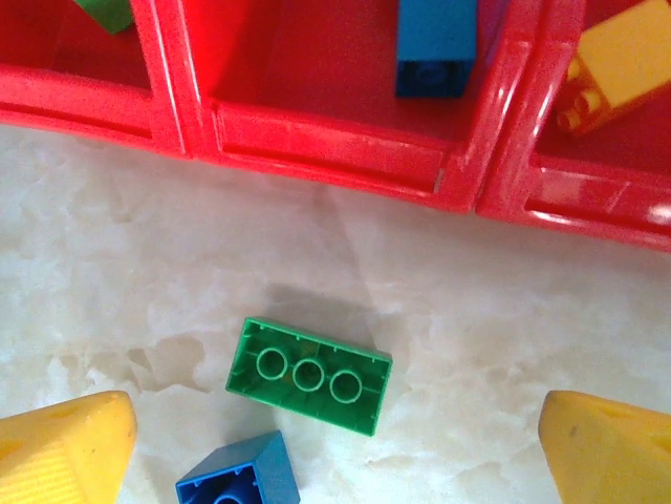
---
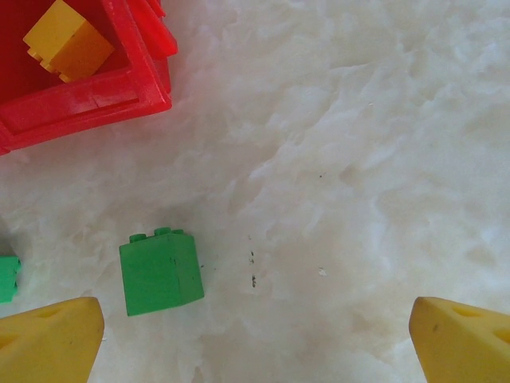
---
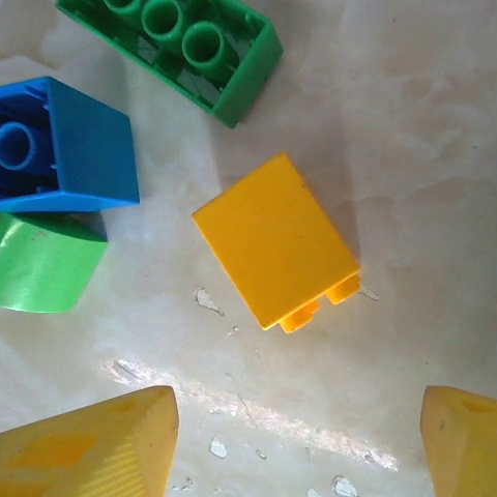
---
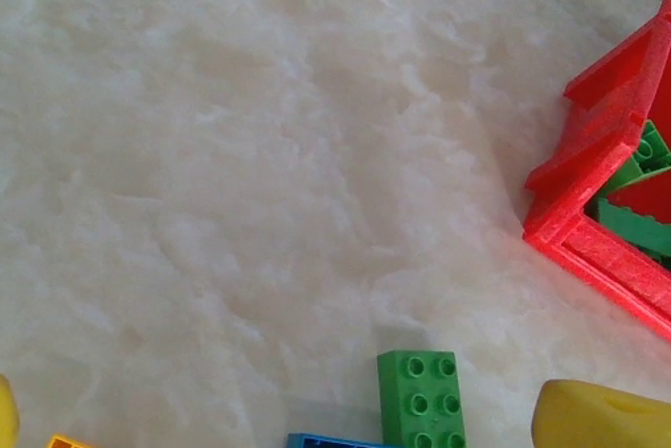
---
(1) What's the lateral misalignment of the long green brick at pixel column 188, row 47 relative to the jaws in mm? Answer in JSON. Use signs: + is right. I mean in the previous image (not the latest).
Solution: {"right_mm": -33}
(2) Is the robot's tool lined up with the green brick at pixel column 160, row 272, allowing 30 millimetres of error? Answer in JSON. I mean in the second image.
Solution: {"estimate": false}
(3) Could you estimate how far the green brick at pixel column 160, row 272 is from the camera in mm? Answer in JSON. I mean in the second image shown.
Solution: {"estimate_mm": 164}
